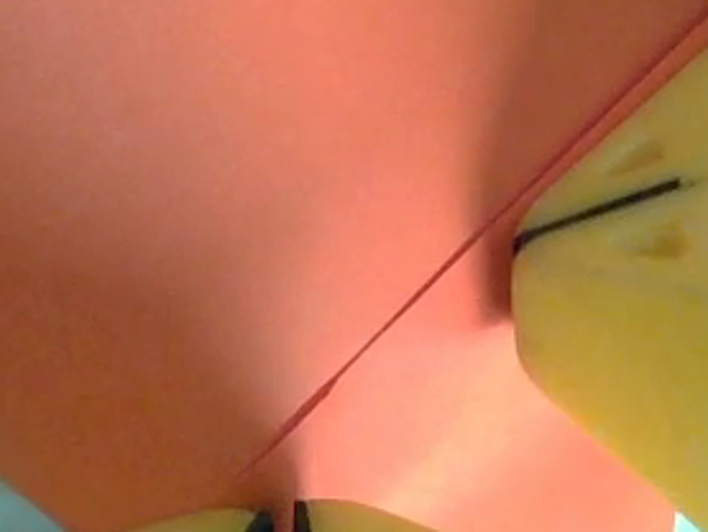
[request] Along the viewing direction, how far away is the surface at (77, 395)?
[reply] About 0.077m from the camera.
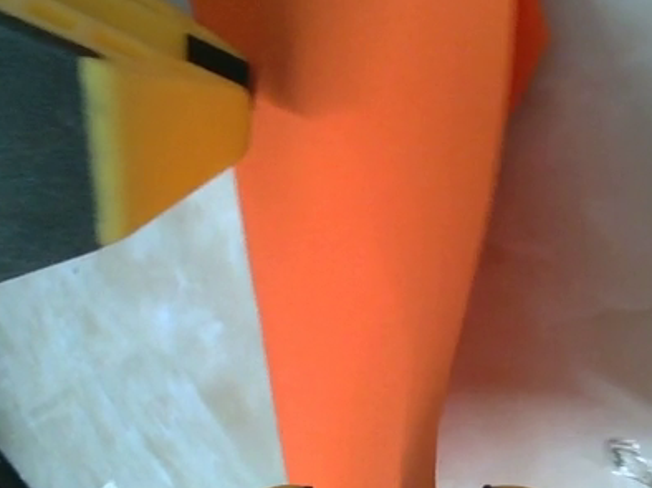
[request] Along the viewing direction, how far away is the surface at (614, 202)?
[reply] About 0.101m from the camera.
